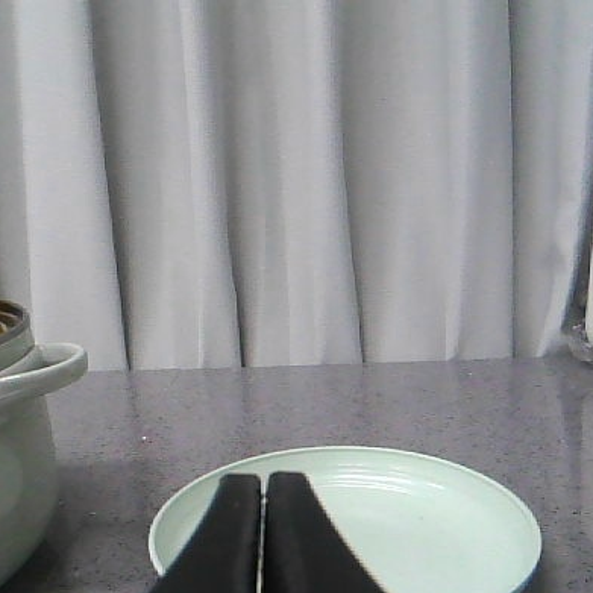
the bare white plate offset from the fingertips along pointing direction: 0.230 m
lateral correction for the bare white plate: right
EE-frame vertical error the bare white plate: down: 0.170 m
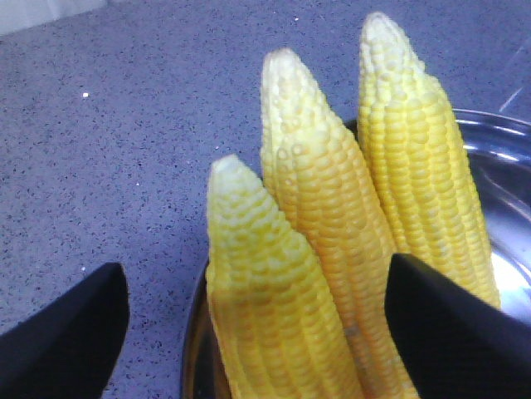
the corn cob at column 277, row 323 offset from the fingertips along pointing direction: 0.007 m
EE-frame vertical error the corn cob at column 277, row 323: down: 0.020 m
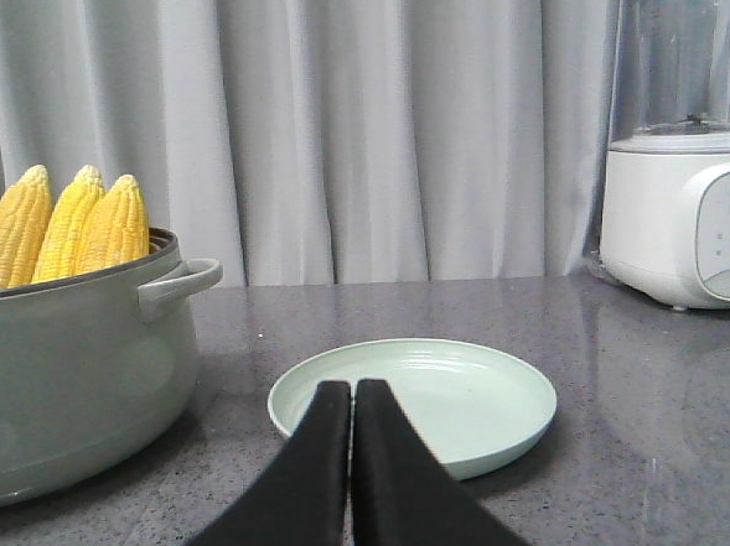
the corn cob at column 20, row 219 offset from the fingertips along pointing direction: 0.363 m
